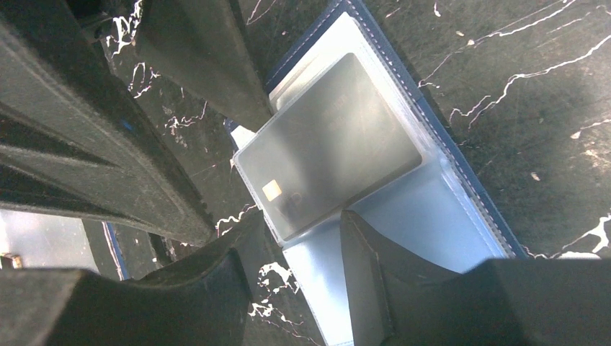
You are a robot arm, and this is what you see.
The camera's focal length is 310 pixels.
> The open holder @ (432, 209) is where the grey card @ (331, 144) has to end up. Which way does it move, left or right?
right
> Would the gripper's fingertips be past the grey card @ (331, 144) after a 3 centimeters push forward?
yes
> The direction from the open holder @ (432, 209) to the grey card @ (331, 144) in the image: down or up?
up
